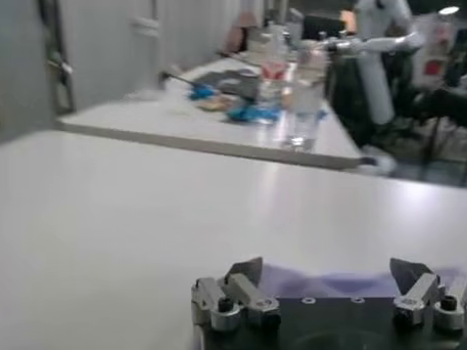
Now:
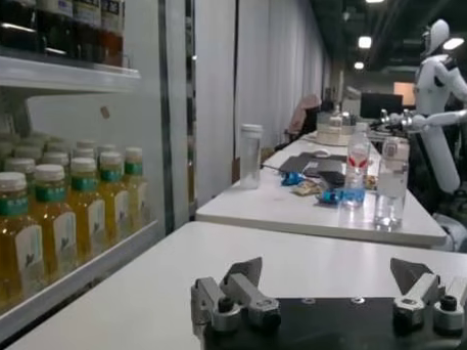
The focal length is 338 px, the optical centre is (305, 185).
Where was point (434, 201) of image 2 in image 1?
[367, 132]
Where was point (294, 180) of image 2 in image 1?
[202, 94]
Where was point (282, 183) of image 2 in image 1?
[189, 97]
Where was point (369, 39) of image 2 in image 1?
out of view
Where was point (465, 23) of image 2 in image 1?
out of view
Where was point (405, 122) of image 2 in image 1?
[341, 44]
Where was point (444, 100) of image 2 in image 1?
[383, 25]
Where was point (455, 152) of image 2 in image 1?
[392, 87]
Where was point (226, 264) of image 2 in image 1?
[77, 180]
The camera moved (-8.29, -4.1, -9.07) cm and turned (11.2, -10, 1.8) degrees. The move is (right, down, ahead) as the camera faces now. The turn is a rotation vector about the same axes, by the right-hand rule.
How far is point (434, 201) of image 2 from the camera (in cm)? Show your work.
Same point in image 1: (367, 132)
Lens distortion: small
Corrected for the turn = (367, 132) rotated by (-11.2, 10, -1.8) degrees = (429, 195)
Shift in y = 195 - 201 = -6 px, too small to triangulate
Depth: about 247.3 cm
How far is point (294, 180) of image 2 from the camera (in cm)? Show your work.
Same point in image 1: (202, 94)
Lens distortion: small
Corrected for the turn = (202, 94) rotated by (-11.2, 10, -1.8) degrees = (265, 166)
Shift in x = 265 - 294 = -29 px
Pixels from centre = 265 - 305 = -40 px
Depth = (focal length * move right - pixels from centre * move ahead) / shift = (338 * (-8.29) - (-40) * (-9.07)) / (-29) = (-2802.02 - 362.8) / (-29) = -3164.82 / (-29) = 109.1 cm
